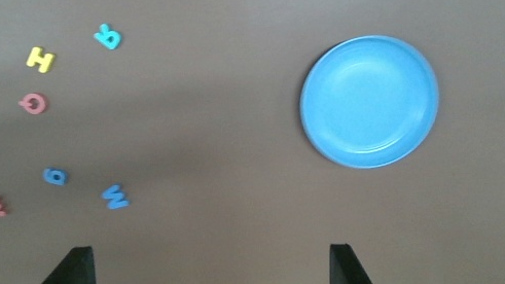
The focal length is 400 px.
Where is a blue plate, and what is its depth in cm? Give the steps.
Pixel: (368, 104)
Edge pixels: (300, 101), (437, 101)
Size in the image = 437 - 300 = 137 px
True size ≈ 20.1 cm
Depth = focal length * true size / size in the image = 400 * 20.1 / 137 = 58.7 cm
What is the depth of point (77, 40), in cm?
59.6
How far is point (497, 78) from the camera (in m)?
0.59
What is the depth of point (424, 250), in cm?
65.4
